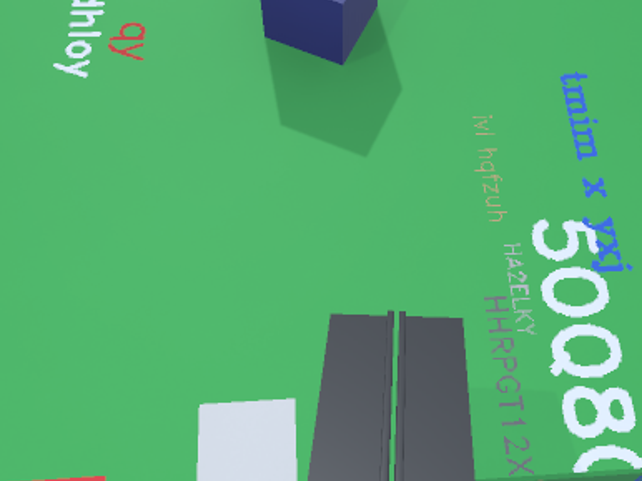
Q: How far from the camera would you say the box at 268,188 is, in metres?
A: I'd estimate 0.198 metres.
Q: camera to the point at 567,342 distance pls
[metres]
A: Approximately 0.179 metres.
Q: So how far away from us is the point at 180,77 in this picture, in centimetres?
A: Its depth is about 21.4 centimetres.
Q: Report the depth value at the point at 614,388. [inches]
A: The point at 614,388 sits about 6.9 inches away.
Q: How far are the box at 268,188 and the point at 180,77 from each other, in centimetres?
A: 3.9 centimetres or so.
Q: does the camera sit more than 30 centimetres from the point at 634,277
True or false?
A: false
